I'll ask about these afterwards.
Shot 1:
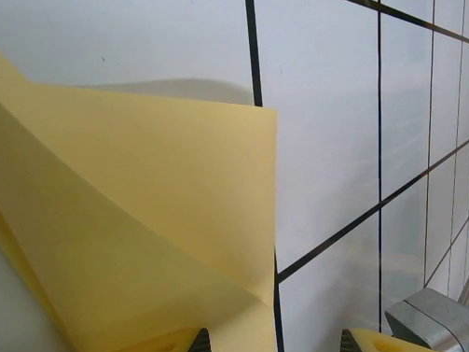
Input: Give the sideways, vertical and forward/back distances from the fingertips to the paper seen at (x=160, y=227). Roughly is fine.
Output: The arm brings its fingertips to the paper seen at (x=160, y=227) by translating the gripper 3 cm to the left, 3 cm up and 1 cm forward.
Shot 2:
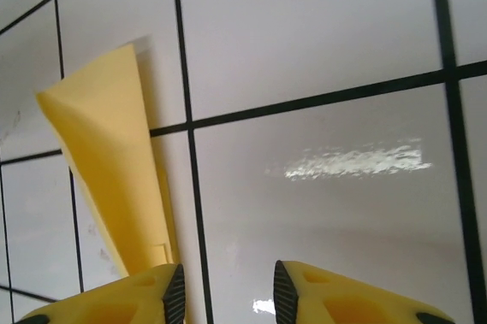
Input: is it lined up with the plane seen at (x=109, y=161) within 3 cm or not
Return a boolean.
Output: False
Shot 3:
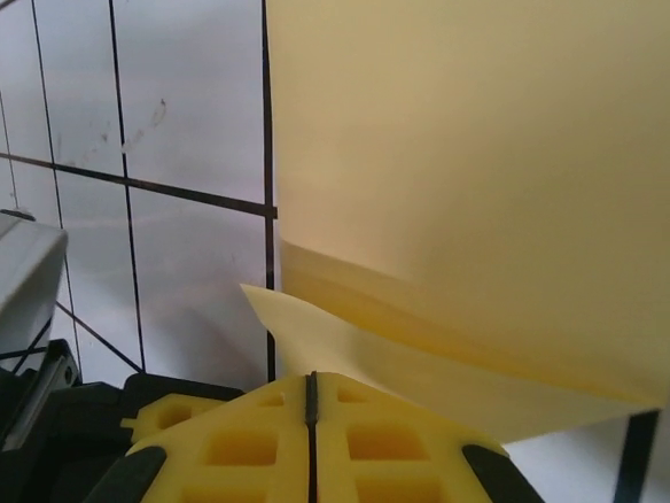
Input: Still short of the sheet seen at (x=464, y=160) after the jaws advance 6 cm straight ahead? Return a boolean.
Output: False
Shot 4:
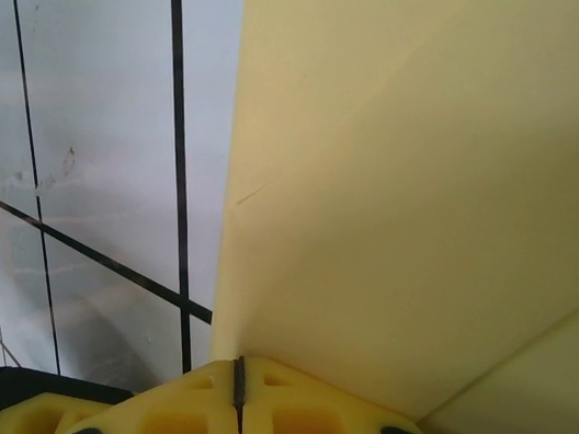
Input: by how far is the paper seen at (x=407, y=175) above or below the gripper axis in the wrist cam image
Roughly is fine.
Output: The up/down move of the end effector in its own frame that lines it up with the paper seen at (x=407, y=175) is 5 cm up.
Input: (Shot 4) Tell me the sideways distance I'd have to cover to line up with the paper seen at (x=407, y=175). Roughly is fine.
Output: Centering the tool tip on the paper seen at (x=407, y=175) calls for a sideways translation of 2 cm to the right.
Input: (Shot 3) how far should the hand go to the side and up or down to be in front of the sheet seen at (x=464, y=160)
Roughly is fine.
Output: Getting the TCP in line with the sheet seen at (x=464, y=160) takes 3 cm to the right and 4 cm up.
